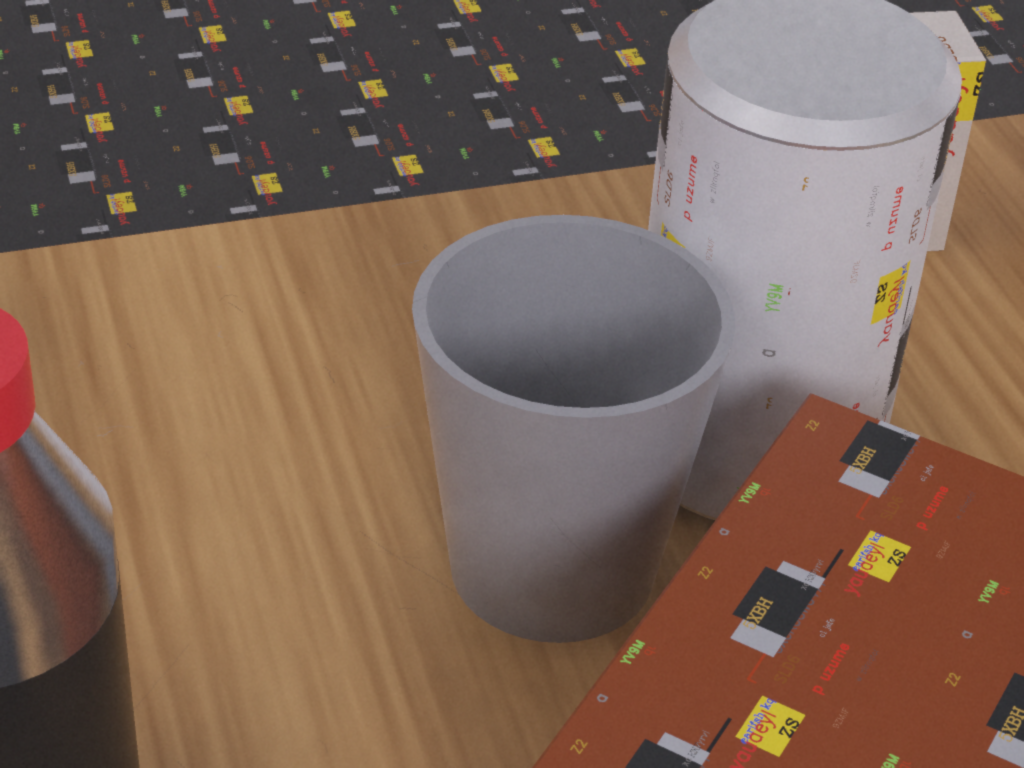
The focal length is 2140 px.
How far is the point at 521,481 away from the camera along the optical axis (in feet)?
1.52

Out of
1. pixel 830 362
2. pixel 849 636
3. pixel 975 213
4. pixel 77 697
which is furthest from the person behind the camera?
pixel 975 213

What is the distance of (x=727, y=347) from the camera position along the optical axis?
463 millimetres

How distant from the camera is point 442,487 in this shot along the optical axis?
490 millimetres

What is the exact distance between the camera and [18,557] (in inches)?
14.51

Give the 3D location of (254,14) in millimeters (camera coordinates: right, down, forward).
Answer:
(-297, -426, 2466)

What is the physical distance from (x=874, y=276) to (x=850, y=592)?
89mm

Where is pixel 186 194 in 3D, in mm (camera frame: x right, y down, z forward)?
(-333, -194, 2193)

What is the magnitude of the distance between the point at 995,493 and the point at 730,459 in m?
0.08

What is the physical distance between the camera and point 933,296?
24.11 inches

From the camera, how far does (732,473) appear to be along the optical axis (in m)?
0.52

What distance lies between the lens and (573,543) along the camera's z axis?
47.6cm

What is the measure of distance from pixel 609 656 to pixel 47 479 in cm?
17.2

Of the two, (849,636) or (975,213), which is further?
(975,213)

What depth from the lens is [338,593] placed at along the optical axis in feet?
1.68

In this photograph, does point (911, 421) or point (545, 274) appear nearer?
point (545, 274)

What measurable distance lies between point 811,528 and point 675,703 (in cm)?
5.7
